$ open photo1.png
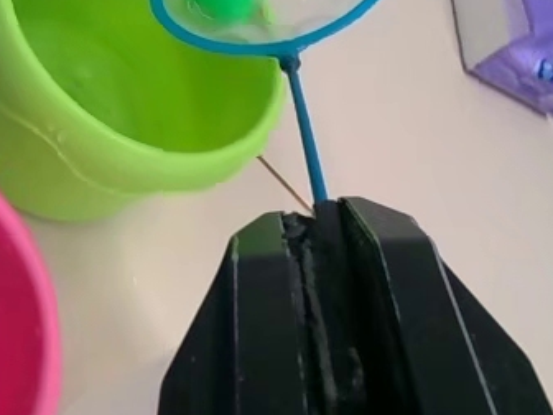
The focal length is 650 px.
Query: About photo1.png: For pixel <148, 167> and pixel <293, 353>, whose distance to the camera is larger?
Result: pixel <148, 167>
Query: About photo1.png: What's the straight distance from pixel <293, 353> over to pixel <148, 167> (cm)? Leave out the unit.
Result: 14.9
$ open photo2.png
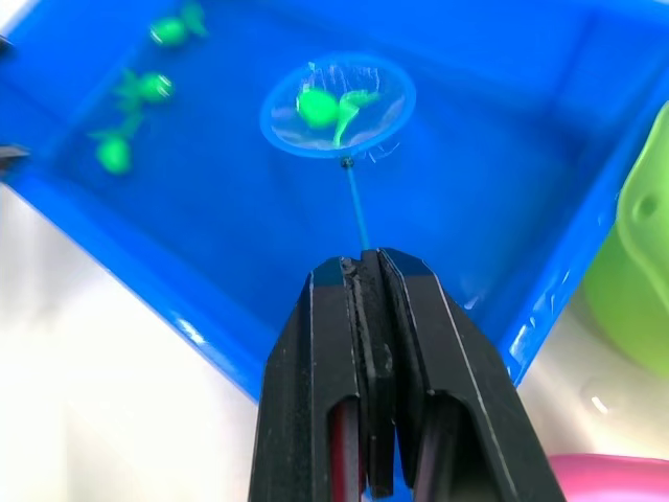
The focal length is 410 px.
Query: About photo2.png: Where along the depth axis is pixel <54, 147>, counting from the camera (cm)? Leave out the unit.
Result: 25.3
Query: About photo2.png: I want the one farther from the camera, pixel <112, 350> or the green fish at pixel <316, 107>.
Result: pixel <112, 350>
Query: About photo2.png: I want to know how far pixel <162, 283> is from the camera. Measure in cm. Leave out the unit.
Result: 14.8
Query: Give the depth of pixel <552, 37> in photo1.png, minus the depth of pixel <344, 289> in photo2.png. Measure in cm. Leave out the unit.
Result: 46.9
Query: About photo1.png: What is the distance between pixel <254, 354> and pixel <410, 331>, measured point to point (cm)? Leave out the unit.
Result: 1.5
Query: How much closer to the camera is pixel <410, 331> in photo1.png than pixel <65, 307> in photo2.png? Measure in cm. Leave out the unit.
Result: 19.2
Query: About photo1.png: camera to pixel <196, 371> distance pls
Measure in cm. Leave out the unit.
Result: 6.3
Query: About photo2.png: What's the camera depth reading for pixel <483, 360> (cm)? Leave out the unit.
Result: 6.1
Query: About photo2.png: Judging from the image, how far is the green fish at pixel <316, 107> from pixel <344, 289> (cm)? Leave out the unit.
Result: 14.4
